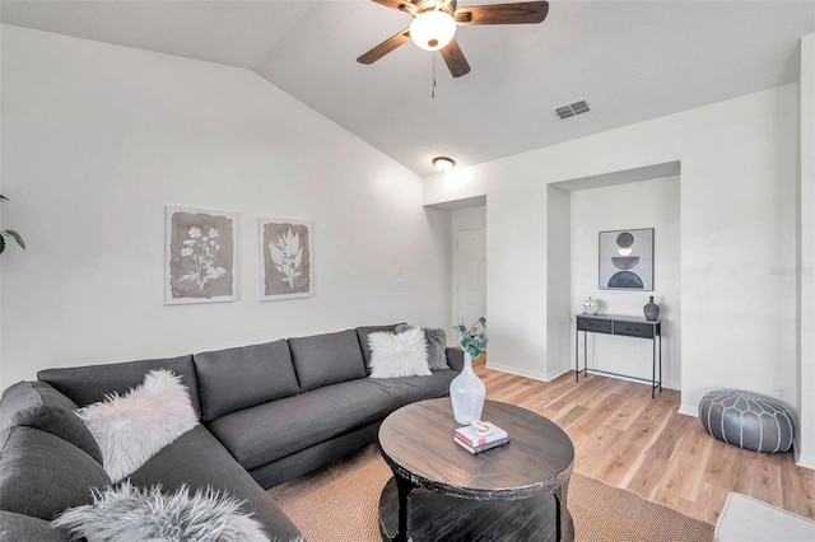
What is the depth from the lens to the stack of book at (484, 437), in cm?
173.5
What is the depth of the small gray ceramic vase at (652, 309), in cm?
372.1
